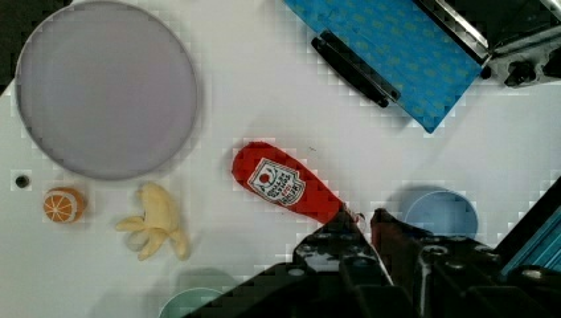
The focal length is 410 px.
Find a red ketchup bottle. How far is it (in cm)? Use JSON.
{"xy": [267, 171], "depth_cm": 48.6}
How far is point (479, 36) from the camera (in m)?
0.486
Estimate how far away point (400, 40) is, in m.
0.487
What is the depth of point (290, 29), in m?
0.509
